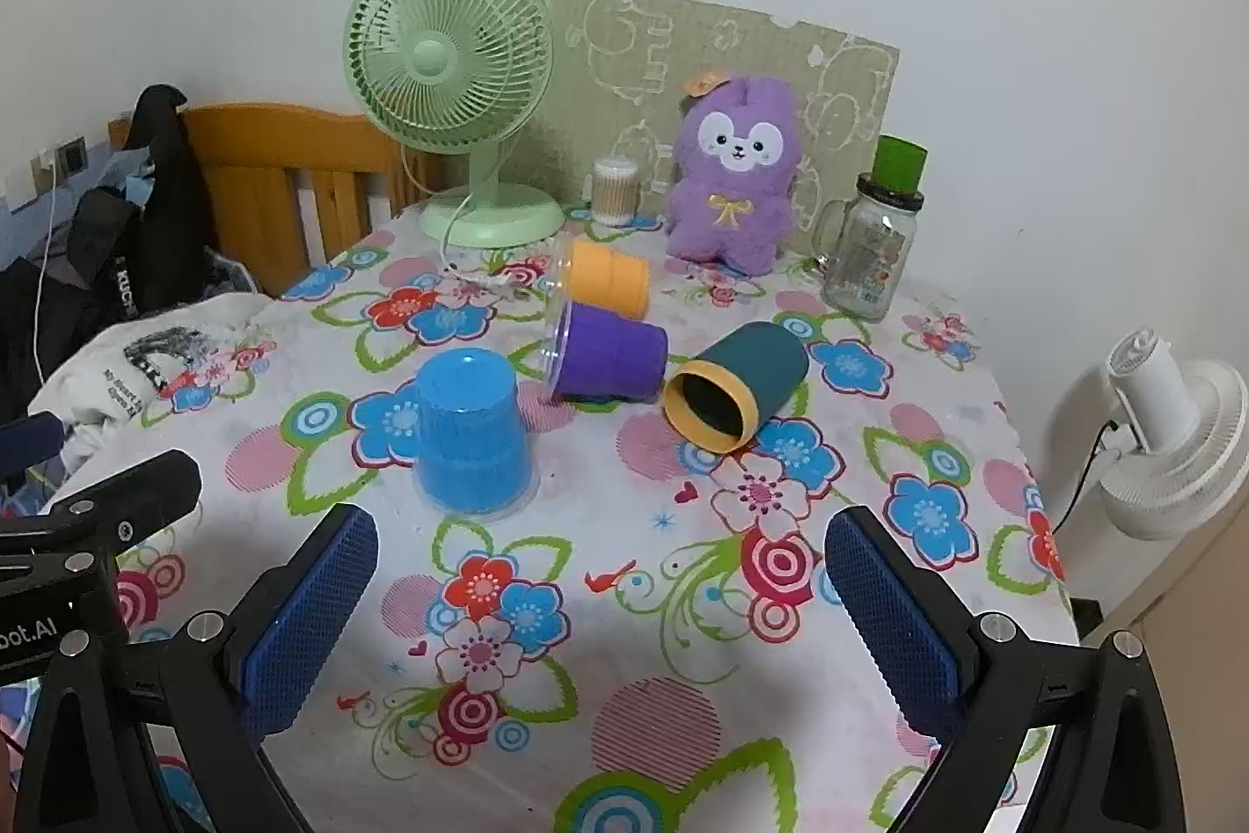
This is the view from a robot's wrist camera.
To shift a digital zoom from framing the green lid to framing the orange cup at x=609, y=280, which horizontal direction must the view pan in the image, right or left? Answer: Left
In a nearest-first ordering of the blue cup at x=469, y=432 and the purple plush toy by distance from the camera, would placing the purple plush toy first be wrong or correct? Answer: Wrong
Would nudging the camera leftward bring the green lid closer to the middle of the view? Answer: No
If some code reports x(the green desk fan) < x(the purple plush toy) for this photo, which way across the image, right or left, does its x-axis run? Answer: Right
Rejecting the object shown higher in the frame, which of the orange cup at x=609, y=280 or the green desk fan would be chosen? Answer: The orange cup
